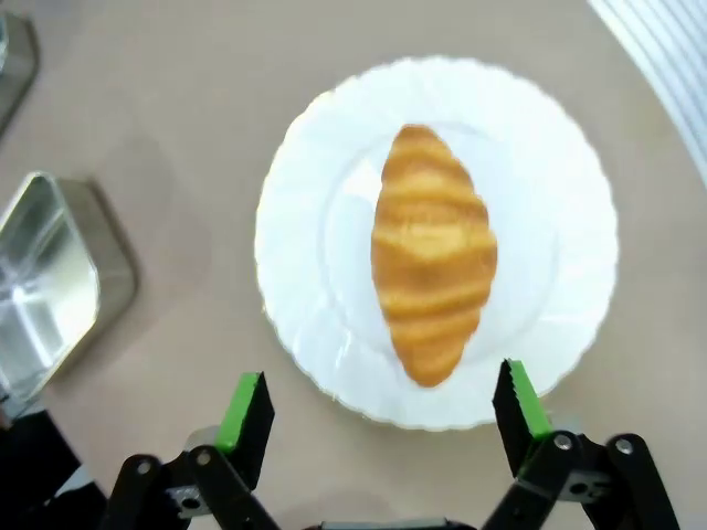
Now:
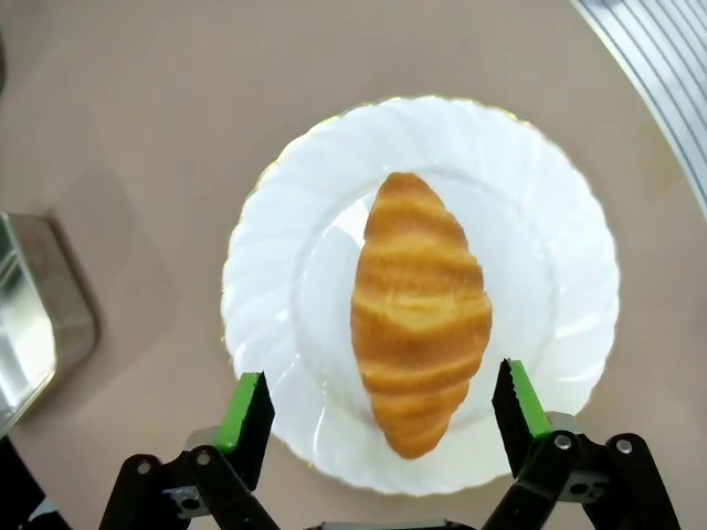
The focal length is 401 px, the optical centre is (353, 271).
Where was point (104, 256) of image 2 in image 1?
[143, 213]
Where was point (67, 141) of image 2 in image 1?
[106, 112]
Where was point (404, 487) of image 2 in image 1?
[422, 420]
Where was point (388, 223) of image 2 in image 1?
[402, 166]
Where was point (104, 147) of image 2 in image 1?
[142, 115]
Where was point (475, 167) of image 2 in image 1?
[480, 120]
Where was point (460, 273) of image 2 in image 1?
[466, 208]
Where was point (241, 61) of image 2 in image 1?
[267, 33]
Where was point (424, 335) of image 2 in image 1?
[435, 262]
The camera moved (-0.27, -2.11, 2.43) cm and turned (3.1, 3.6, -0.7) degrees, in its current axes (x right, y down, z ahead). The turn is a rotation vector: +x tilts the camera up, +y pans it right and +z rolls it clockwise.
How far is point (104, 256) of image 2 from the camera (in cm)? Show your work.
Match in image 1: (143, 213)
Lens distortion: too large to triangulate
Estimated depth: about 23.8 cm
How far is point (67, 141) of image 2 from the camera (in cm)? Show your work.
Match in image 1: (106, 112)
Lens distortion: too large to triangulate
Estimated depth: about 23.7 cm
